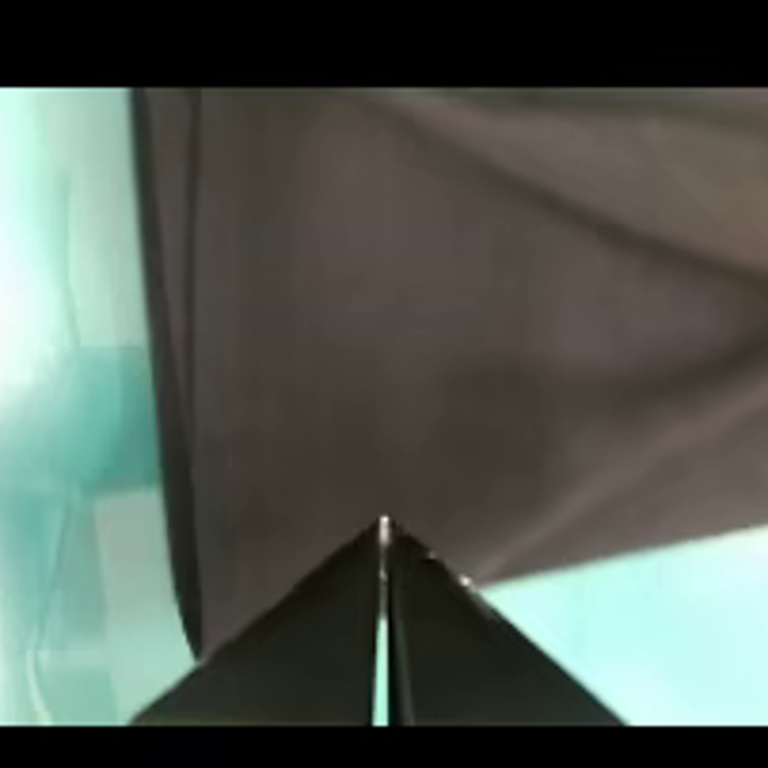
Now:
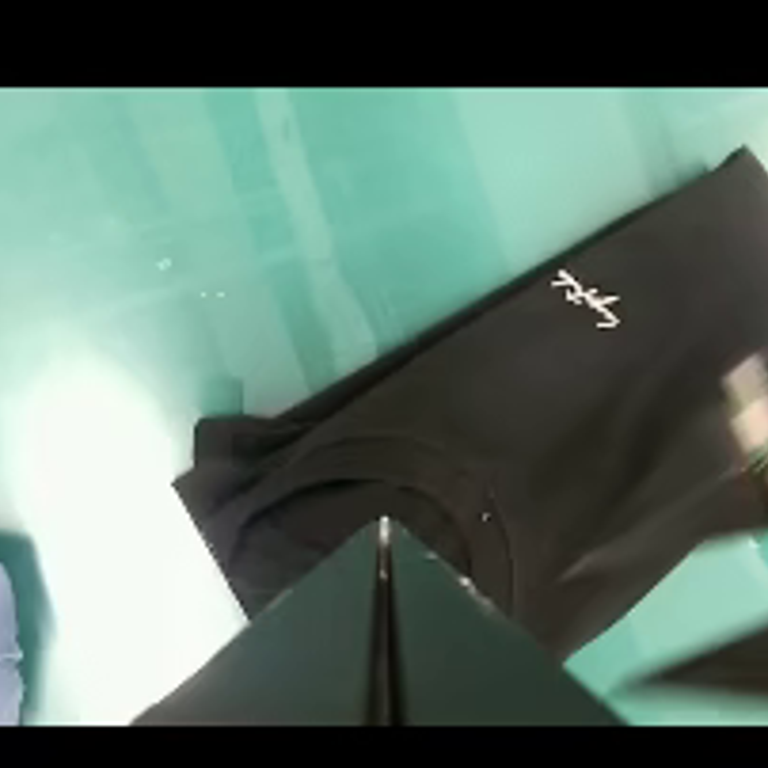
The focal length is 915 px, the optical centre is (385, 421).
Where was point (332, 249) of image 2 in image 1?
out of view
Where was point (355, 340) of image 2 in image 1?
out of view
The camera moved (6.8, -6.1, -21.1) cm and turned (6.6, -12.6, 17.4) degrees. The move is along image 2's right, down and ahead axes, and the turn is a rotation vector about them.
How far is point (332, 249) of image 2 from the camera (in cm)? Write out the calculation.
Match in image 1: out of view, so can't triangulate
Depth ≈ 41.8 cm
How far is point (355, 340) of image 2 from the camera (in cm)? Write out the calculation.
Match in image 1: out of view, so can't triangulate
Depth ≈ 42.2 cm
